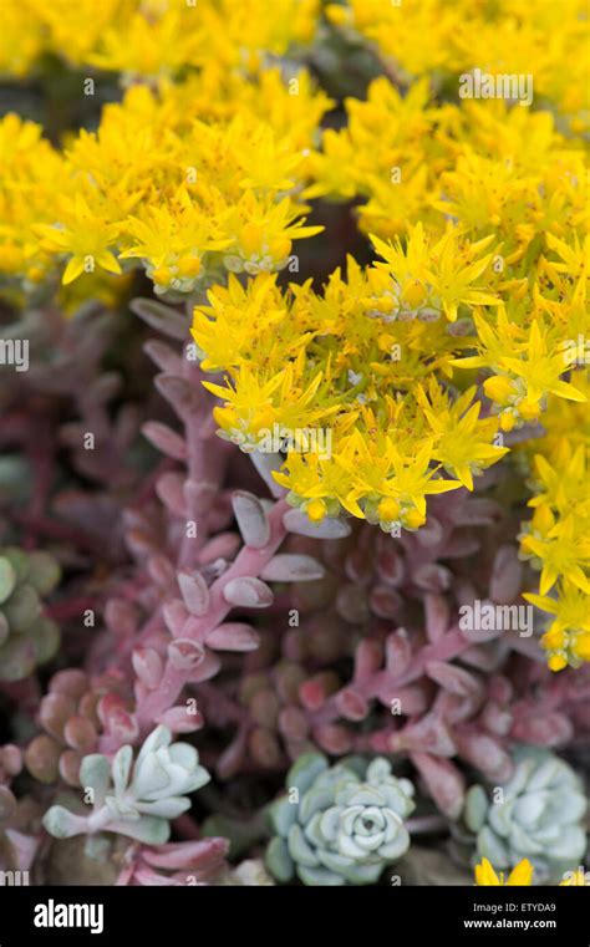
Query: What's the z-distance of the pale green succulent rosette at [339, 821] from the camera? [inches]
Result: About 10.6in.
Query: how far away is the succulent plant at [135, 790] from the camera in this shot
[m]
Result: About 0.263m.
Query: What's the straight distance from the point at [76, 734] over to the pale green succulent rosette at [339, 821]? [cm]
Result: About 4.8cm.
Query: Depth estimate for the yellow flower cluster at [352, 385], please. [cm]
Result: About 25.6cm.
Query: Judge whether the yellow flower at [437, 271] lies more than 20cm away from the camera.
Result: Yes.
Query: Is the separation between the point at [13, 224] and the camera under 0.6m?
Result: Yes.
